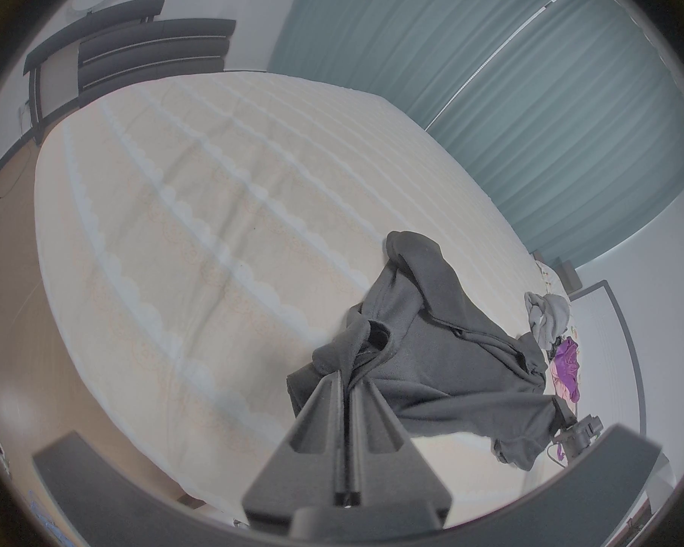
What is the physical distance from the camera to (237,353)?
0.121m

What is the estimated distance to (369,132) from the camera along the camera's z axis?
1.395 feet

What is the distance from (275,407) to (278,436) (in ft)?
0.070

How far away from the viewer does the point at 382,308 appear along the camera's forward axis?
181 millimetres

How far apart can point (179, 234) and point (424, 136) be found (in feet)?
3.530

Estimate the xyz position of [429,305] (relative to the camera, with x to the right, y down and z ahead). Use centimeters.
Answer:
(9.7, 3.5, 20.2)

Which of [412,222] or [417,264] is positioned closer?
[417,264]

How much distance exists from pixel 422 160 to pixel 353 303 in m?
0.559

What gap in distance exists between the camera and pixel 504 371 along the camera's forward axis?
9.68 inches

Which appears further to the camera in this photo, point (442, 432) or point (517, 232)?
point (517, 232)

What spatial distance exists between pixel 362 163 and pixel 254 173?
20.1 centimetres

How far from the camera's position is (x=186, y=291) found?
0.120m

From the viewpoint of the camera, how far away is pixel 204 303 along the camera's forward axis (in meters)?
0.124

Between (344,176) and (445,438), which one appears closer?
(445,438)

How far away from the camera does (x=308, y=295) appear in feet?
0.546

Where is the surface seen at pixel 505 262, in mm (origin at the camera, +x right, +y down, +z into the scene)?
(514, -36, 504)

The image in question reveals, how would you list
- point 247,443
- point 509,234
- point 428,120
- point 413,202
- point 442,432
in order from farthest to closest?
point 428,120, point 509,234, point 413,202, point 442,432, point 247,443

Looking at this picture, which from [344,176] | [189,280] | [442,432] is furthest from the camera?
[344,176]

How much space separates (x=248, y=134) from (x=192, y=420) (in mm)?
321

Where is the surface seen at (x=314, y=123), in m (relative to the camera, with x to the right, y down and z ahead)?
(-0.054, -0.288, 0.320)

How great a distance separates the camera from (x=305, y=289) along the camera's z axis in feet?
0.552

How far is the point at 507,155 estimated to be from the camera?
0.939 m

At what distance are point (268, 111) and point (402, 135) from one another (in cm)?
49.6
